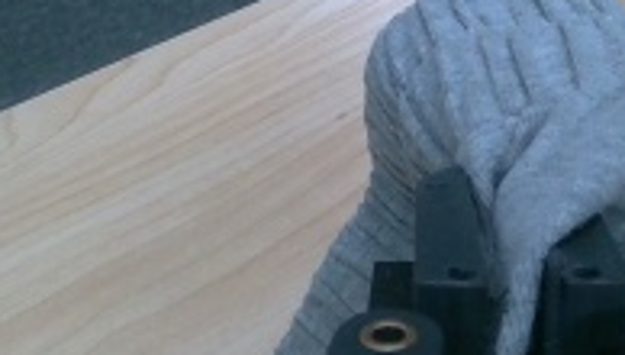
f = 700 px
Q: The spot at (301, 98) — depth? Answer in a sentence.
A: It's 32 cm away.
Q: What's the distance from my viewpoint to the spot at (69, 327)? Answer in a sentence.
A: The depth is 27 cm.
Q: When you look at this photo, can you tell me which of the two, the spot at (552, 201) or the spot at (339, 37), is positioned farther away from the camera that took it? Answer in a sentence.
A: The spot at (339, 37) sits farther back.
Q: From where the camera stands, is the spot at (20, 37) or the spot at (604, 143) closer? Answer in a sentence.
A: The spot at (604, 143) is closer.
